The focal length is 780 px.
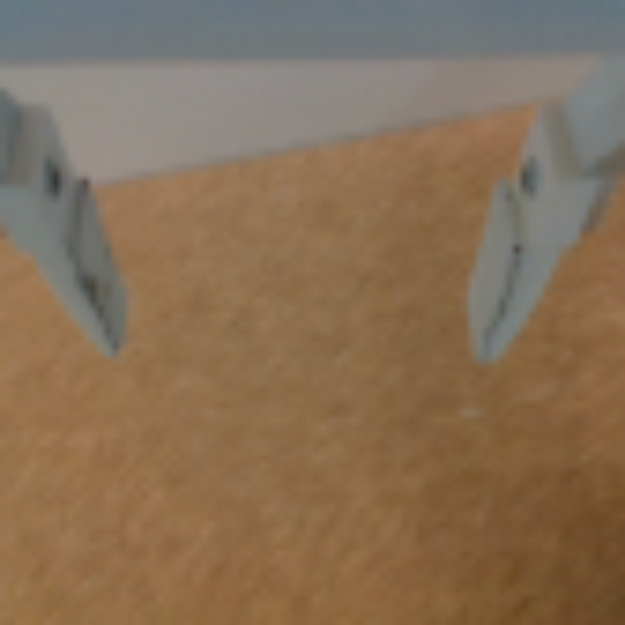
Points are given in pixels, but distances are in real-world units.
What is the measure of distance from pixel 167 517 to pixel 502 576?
13.7 centimetres

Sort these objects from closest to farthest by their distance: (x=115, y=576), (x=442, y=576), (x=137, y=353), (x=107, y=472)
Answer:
(x=442, y=576)
(x=115, y=576)
(x=107, y=472)
(x=137, y=353)

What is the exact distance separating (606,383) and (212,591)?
0.575 feet

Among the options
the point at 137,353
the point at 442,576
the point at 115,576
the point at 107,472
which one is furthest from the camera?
the point at 137,353

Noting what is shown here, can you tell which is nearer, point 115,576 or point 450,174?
point 115,576

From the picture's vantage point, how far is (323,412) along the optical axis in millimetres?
337

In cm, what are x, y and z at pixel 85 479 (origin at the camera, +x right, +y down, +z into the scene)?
(-10.3, 7.3, 34.6)

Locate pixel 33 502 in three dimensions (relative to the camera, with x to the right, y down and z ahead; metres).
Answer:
(-0.125, 0.083, 0.346)

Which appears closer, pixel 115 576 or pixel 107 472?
pixel 115 576

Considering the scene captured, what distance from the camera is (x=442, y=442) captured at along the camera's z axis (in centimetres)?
31.7

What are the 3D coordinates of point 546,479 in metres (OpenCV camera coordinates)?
(0.086, 0.063, 0.299)

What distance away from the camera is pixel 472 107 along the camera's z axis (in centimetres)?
39.1

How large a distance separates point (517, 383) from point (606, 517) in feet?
0.20

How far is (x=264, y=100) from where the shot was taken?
398mm

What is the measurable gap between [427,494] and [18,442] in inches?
7.51

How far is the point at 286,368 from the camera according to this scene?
13.88 inches

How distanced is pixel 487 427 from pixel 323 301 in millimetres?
98

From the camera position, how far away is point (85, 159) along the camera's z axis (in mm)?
443

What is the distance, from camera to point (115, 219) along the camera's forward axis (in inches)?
16.91

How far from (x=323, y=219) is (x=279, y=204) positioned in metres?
0.03

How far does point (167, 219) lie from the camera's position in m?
0.42

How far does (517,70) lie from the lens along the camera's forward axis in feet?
1.22

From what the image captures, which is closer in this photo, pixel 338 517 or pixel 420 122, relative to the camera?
pixel 338 517
